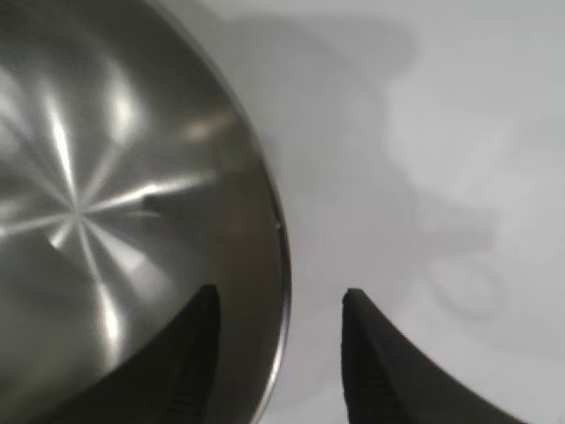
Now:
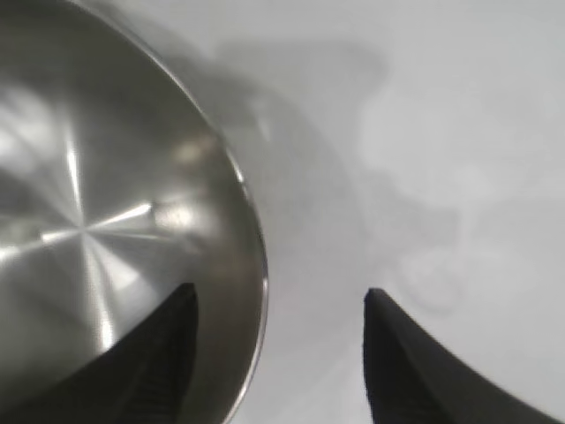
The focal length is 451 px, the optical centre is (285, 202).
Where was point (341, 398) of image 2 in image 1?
out of view
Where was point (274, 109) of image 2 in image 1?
out of view
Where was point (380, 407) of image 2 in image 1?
on the gripper
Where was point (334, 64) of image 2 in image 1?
out of view
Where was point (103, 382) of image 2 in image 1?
on the gripper
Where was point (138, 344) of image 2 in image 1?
on the gripper
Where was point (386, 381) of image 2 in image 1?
on the gripper
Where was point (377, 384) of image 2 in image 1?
on the gripper
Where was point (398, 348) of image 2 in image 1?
on the gripper
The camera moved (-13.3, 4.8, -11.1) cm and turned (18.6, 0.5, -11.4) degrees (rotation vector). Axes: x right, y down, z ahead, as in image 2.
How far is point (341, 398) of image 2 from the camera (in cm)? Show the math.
Same point in image 1: out of view, so can't triangulate
Depth by eye ≈ 25.1 cm
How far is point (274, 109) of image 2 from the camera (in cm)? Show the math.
Same point in image 1: out of view, so can't triangulate
Depth by eye ≈ 26.7 cm
